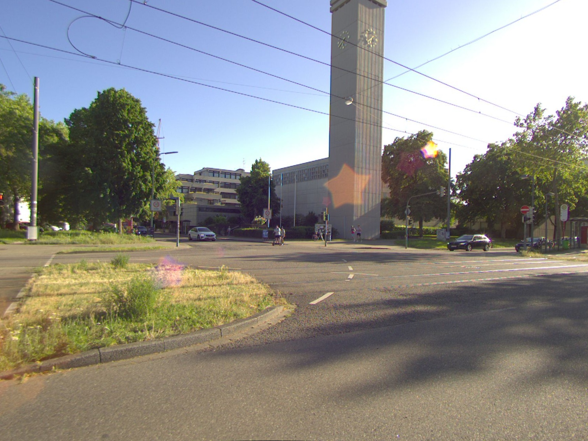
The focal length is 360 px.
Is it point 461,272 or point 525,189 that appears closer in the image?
point 461,272

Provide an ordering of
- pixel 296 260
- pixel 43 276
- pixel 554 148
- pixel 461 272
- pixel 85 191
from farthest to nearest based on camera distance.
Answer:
pixel 85 191
pixel 554 148
pixel 296 260
pixel 461 272
pixel 43 276

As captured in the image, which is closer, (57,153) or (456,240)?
(456,240)

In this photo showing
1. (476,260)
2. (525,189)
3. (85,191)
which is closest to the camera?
(476,260)

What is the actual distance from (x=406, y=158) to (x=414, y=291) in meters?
56.2

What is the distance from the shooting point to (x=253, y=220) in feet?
176

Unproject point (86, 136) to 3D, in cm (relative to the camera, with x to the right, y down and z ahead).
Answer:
(-2184, -850, 3703)

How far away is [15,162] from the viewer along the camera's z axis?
34.6m

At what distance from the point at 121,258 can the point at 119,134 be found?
1226 inches

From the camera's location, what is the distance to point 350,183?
153 ft

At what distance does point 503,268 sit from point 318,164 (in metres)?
62.5

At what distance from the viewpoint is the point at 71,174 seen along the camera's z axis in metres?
36.3

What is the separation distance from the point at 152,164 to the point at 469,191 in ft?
146

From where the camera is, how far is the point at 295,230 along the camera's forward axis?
4518 cm

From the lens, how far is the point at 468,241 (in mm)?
33500

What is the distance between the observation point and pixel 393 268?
40.1 feet

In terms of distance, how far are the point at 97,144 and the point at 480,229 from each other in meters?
72.8

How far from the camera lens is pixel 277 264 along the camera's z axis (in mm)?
12250

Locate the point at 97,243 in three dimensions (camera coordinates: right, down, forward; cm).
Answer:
(-1190, 134, 2130)

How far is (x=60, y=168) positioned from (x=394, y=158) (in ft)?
154

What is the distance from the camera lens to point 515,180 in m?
51.5

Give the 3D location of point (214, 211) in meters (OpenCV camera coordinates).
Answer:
(-17.65, -1.96, 78.72)

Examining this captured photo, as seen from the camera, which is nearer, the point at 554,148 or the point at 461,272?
the point at 461,272
